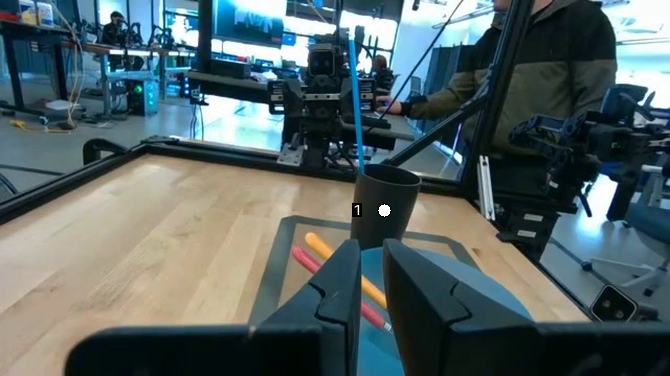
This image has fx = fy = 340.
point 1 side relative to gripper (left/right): Right.
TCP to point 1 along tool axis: 26 centimeters.
